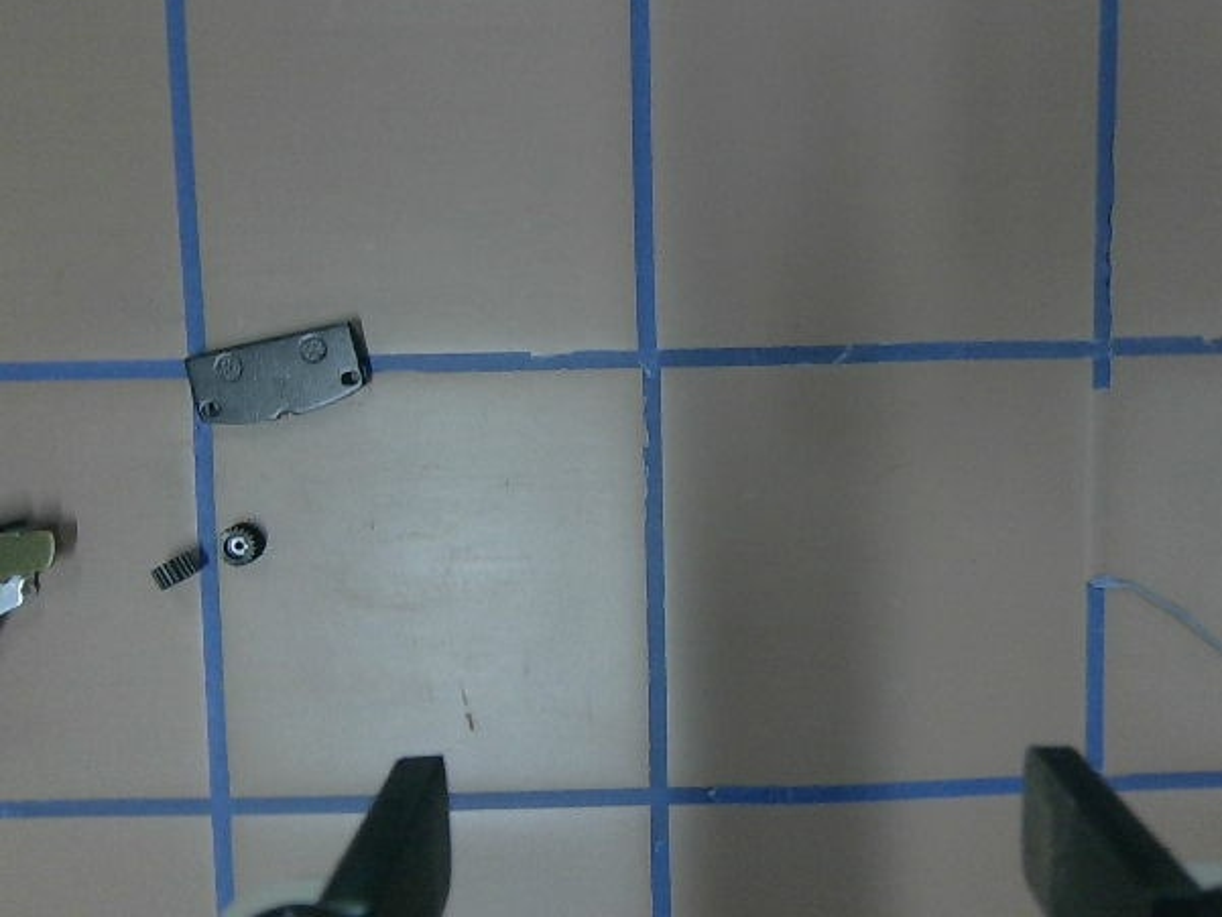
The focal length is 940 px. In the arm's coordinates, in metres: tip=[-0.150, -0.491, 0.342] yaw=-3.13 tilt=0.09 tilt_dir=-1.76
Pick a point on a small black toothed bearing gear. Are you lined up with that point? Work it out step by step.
Small black toothed bearing gear: pixel (240, 539)
Where the gripper would land: (674, 523)
Offset right in the picture ≈ -0.229 m
Offset up in the picture ≈ -0.002 m
Picture right, in the arm's axes = (cos(yaw), sin(yaw)) = (cos(-3.13), sin(-3.13)) = (-1.000, -0.012)
Picture up, in the arm's axes = (-sin(yaw), cos(yaw)) = (0.012, -1.000)
Move = offset right * picture right + offset up * picture up = -0.229 * (-1.000, -0.012) + (-0.002) * (0.012, -1.000) = (0.229, 0.005) m
Goal = tip + move = (-0.150, -0.491) + (0.229, 0.005) = (0.079, -0.486) m
Length of the move = sqrt(0.229^2 + 0.005^2) = 0.229 m
Lined up (within 0.02 m)? 0.229 >= 0.02, so no
